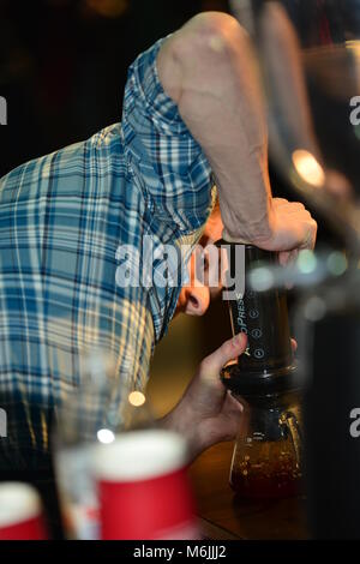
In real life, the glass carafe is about 13 cm long.
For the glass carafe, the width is 8 cm.
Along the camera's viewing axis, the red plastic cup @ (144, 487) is 101 cm out.
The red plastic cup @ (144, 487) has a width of 9 cm.
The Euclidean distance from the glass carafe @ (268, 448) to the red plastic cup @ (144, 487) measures 53 cm.
